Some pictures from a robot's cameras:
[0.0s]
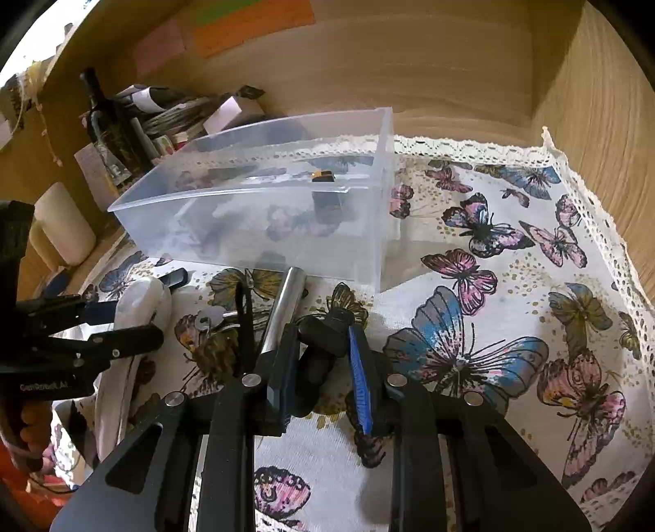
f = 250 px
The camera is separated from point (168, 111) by 282 mm.
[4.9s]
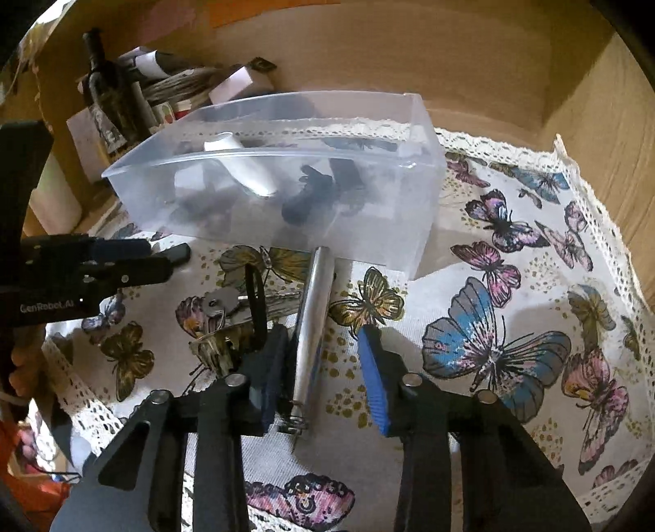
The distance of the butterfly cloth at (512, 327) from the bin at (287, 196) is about 151 mm.
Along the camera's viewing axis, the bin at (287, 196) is 129 mm out.
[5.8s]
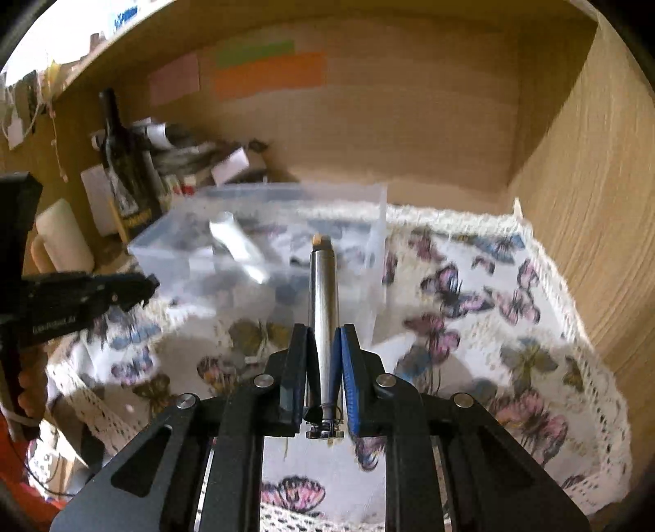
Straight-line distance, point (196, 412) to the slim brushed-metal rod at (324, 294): 80 mm.
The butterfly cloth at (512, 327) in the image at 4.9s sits 115 mm from the camera.
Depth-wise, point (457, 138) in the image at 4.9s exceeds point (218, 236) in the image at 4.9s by 74 mm.
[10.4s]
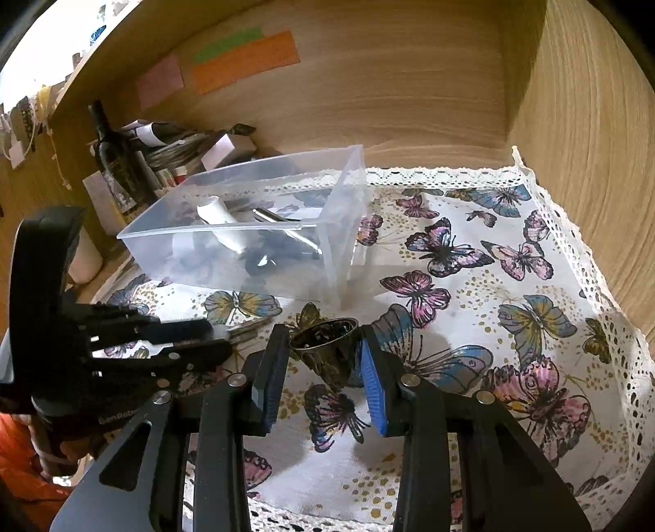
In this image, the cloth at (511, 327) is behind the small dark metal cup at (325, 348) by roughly 25 mm.
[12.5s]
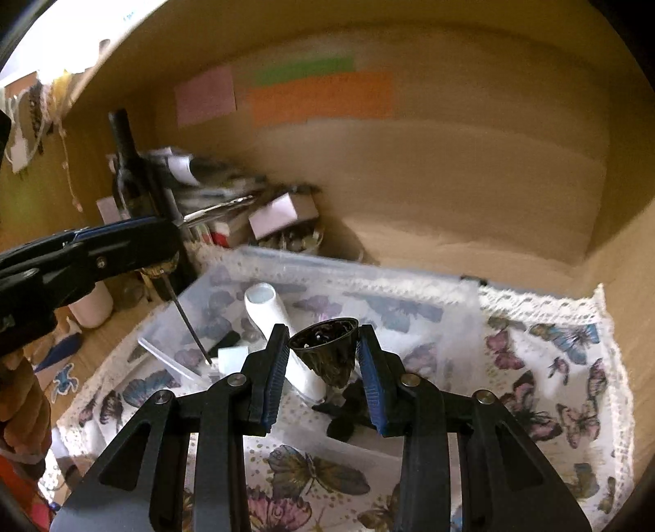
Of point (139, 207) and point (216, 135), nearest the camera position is point (139, 207).
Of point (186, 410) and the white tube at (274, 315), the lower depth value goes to point (186, 410).
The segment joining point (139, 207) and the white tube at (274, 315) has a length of 225 mm.
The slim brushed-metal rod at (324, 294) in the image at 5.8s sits 123 mm from the camera.
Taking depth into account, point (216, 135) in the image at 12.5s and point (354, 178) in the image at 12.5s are 249 mm apart.
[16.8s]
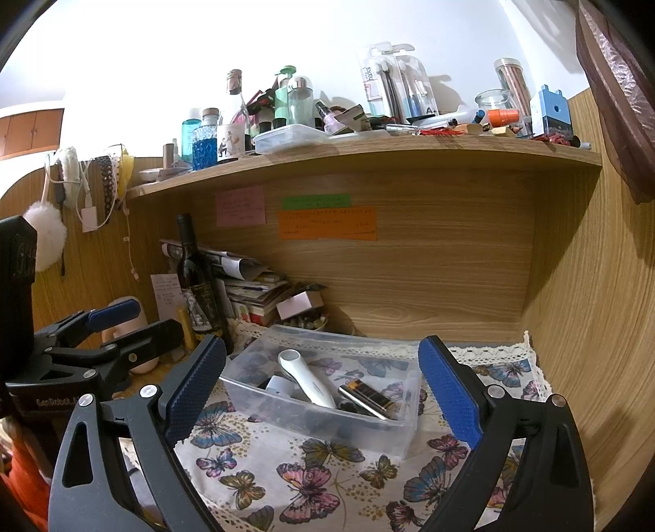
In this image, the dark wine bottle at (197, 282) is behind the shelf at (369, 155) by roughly 176 mm.
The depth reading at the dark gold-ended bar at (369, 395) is 333 mm.
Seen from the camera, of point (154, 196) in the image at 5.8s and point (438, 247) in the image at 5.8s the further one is point (154, 196) in the image at 5.8s.
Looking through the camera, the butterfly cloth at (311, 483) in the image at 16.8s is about 211 mm away.
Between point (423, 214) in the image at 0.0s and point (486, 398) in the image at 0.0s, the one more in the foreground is point (486, 398) in the image at 0.0s.
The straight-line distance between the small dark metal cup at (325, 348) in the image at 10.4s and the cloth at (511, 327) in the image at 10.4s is 127 mm.
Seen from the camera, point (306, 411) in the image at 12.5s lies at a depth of 191 mm.
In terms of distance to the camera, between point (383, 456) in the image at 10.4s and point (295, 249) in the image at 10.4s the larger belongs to point (295, 249) in the image at 10.4s.
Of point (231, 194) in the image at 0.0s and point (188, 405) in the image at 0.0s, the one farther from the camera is point (231, 194) in the image at 0.0s.
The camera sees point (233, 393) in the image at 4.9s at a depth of 67 mm.
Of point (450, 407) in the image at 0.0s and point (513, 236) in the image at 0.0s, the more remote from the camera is point (513, 236) in the image at 0.0s.
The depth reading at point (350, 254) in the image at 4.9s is 153 mm.
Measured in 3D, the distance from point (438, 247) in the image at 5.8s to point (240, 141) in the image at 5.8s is 385 mm.
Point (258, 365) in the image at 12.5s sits 88 mm from the camera.
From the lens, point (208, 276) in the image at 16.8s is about 438 mm away.
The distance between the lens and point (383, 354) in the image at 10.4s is 94 mm.
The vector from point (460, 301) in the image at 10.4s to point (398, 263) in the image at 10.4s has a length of 65 mm.
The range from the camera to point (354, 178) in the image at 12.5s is 328 mm.
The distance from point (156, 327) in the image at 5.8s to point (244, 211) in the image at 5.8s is 224 mm.
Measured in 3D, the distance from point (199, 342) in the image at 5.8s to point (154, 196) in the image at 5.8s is 296 mm.
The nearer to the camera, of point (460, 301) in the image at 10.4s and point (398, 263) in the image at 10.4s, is point (460, 301) in the image at 10.4s.
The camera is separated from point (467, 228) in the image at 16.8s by 401 mm.
